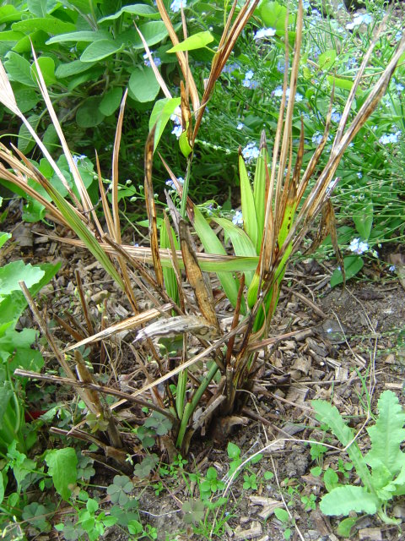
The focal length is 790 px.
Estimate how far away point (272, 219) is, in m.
0.888
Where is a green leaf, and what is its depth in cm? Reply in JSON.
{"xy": [215, 248], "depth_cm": 99.9}
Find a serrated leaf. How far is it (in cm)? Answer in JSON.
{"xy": [348, 501], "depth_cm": 91.4}
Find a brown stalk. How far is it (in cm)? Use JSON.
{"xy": [152, 206], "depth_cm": 87.3}
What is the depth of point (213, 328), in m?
0.890
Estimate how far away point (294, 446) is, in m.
1.043
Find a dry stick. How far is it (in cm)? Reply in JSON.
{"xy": [92, 387], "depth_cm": 90.1}
